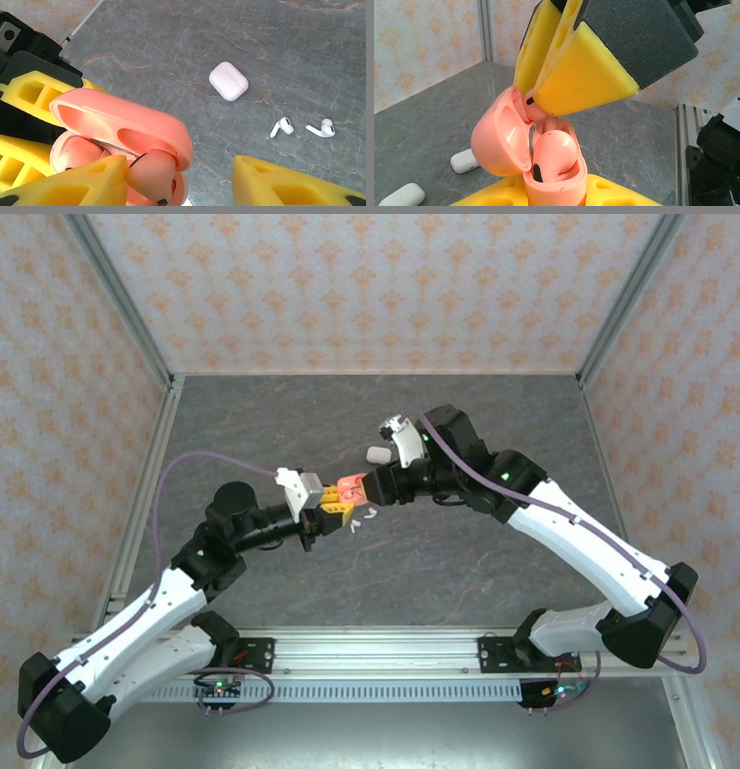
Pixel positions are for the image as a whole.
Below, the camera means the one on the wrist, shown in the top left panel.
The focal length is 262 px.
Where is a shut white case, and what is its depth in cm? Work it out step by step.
Location: (228, 81)
Edges: (215, 67), (241, 94)
Span in the image = √((241 - 215)² + (94 - 67)²) = 37 px
Actual span ≈ 5.8 cm
Distance = focal length × actual span / span in the image = 262 × 5.8 / 37 = 41.1 cm
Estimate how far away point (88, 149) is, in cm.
10.5
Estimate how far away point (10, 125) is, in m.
0.15
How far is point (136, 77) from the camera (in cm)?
50.0
